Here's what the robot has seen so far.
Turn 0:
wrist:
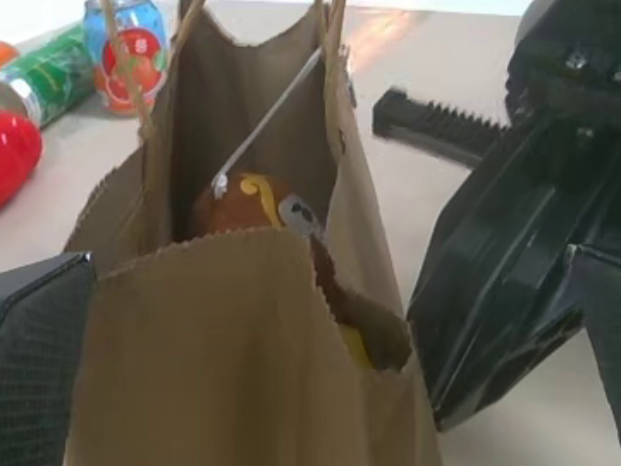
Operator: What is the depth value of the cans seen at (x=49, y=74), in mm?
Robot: 542 millimetres
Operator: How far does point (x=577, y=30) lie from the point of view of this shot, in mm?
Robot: 150 millimetres
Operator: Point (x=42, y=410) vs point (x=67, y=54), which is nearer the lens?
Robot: Point (x=42, y=410)
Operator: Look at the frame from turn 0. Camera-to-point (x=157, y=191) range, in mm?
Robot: 157 millimetres
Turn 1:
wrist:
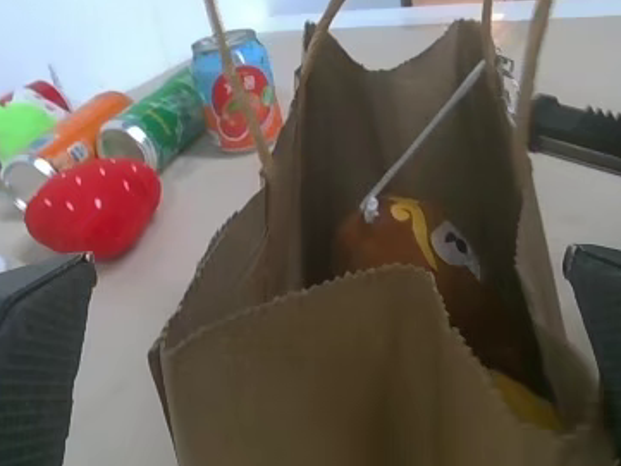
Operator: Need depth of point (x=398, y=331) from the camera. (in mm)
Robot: 112 millimetres
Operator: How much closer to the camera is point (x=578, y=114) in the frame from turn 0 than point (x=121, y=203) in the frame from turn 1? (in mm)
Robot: 297 millimetres
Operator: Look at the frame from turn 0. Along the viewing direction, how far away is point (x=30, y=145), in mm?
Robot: 459 millimetres
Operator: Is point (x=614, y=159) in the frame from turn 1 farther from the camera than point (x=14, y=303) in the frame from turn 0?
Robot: Yes
